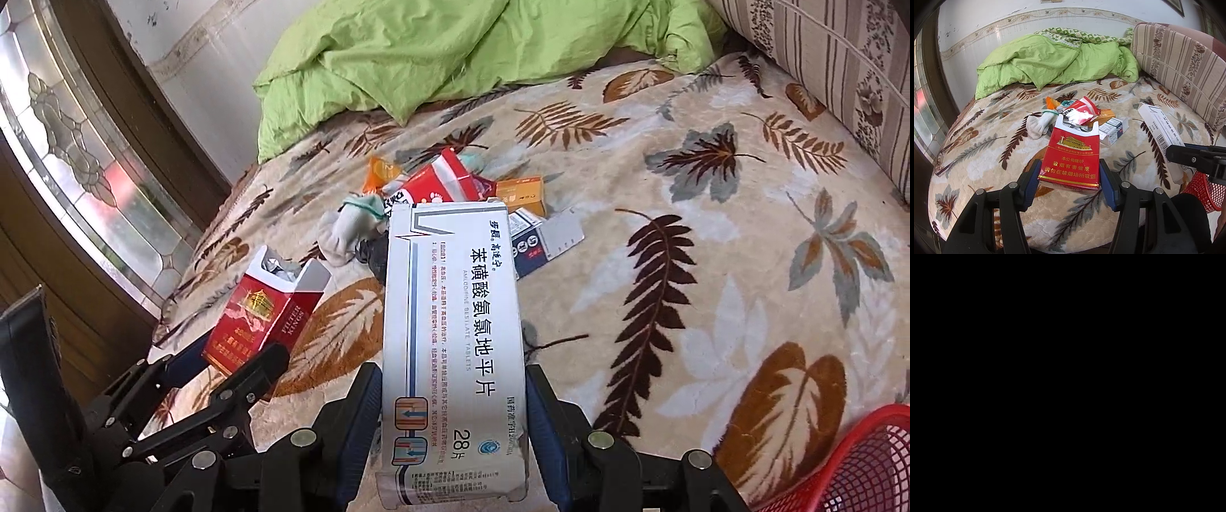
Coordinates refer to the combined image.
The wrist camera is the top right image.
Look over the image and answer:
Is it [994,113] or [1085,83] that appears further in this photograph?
[1085,83]

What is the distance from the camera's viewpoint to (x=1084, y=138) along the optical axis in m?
0.131

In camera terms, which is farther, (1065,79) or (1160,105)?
(1065,79)

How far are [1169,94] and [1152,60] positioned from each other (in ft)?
0.774

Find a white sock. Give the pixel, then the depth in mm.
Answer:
(1040, 122), 294 mm

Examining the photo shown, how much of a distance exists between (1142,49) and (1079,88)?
52.3cm

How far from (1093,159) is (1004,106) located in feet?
1.650

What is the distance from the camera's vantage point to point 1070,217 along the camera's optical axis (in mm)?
163

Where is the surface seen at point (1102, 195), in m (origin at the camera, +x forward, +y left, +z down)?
(0.187, -0.059, 0.116)

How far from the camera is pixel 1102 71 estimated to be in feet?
2.052

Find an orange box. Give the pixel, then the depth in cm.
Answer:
[1106,115], 33.9 cm

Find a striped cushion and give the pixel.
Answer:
[1183, 66]

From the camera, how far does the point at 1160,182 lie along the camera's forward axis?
18.5cm

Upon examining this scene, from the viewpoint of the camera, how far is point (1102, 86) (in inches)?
22.87

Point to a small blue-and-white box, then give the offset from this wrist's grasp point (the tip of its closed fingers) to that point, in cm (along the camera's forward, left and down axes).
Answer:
[1113,130], offset (14.1, -10.3, -3.4)

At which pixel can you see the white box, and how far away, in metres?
(1155,127), 0.121 metres

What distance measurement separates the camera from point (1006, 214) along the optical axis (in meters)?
0.046

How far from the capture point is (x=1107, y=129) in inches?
10.81

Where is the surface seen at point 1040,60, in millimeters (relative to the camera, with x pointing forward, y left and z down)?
(527, 152, -355)

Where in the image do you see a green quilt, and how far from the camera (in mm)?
(1054, 60), 562 mm

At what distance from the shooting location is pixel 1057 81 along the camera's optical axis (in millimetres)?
613

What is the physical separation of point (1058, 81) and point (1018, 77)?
0.716ft

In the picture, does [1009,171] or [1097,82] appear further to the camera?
[1097,82]
